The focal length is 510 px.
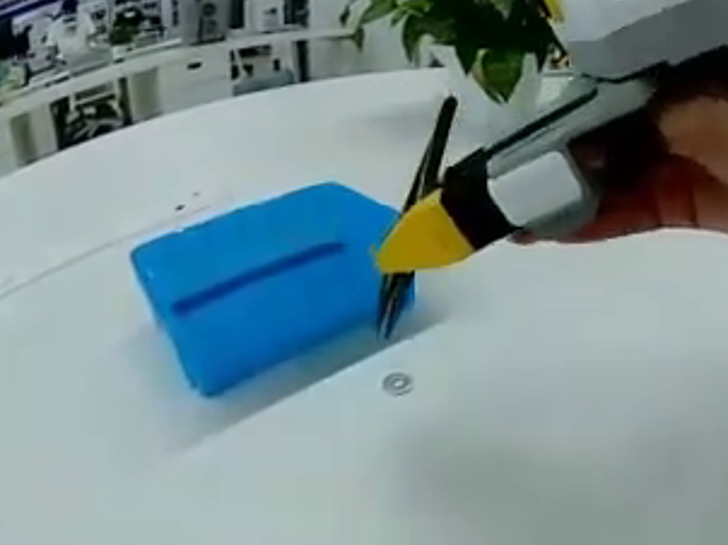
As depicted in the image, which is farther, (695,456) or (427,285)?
(427,285)

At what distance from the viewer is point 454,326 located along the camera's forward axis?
316 mm

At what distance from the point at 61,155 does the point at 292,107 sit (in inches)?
17.15

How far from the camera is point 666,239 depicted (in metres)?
0.42

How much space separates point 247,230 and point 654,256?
13.25 inches

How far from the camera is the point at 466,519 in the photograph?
20.0cm

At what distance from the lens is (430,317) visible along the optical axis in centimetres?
32.7

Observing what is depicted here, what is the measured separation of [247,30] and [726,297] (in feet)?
9.16

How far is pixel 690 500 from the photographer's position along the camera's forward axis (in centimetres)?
19.1

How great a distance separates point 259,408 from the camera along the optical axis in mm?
265

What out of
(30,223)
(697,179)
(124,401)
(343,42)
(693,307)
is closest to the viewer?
(697,179)

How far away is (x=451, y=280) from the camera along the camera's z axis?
1.191 feet

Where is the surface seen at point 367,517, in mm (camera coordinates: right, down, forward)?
(-1, 106, 204)

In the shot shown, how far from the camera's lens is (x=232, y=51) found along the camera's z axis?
226.8cm

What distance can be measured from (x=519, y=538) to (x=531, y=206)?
0.14 meters

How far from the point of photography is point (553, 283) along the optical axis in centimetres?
35.6

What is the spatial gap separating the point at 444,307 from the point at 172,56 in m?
2.25

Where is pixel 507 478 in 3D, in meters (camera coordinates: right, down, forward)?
(0.066, 0.096, 0.217)

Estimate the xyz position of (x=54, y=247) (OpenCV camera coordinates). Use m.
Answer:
(-0.330, -0.040, 0.470)

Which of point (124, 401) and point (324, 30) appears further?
point (324, 30)

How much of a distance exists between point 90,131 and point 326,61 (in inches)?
77.57

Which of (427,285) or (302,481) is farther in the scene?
(427,285)

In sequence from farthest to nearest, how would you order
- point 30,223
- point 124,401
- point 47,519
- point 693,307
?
point 30,223, point 693,307, point 124,401, point 47,519
